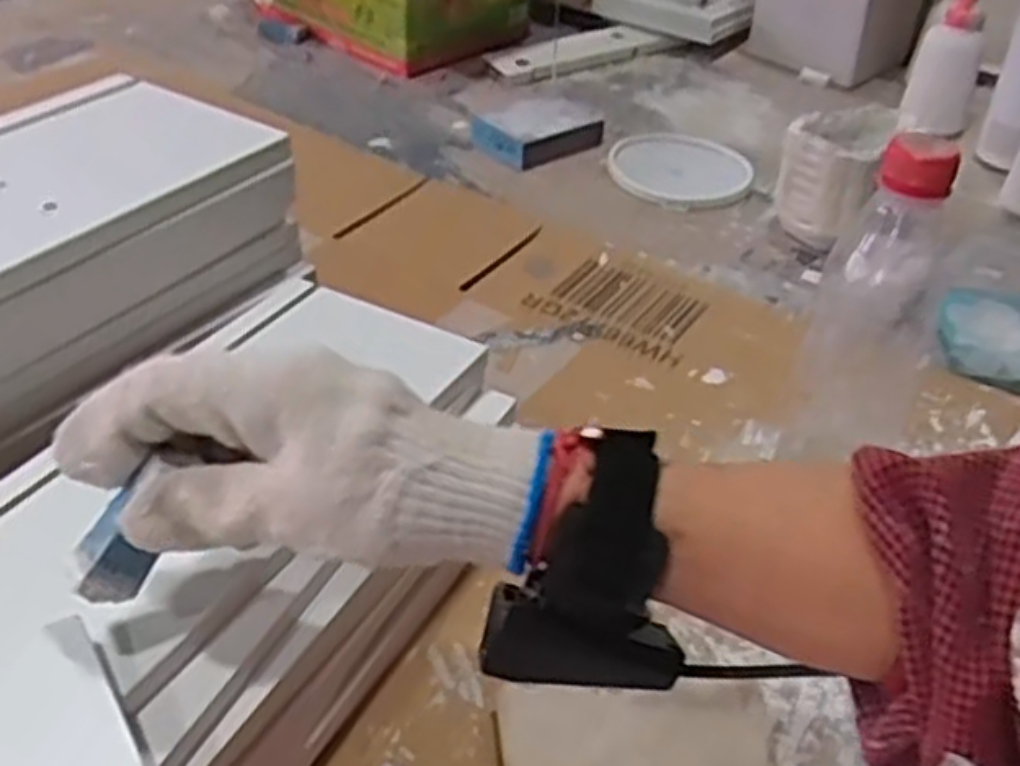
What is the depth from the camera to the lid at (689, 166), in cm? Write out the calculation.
Edges: (605, 159), (752, 183)
Real size across the line of sight ~ 13.1 cm
Size in pixels = sqrt((752 - 605)**2 + (183 - 159)**2) = 149 px
Focal length ~ 1080 px
Distance = focal length * real size / size in pixels = 1080 * 13.1 / 149 = 95.0 cm
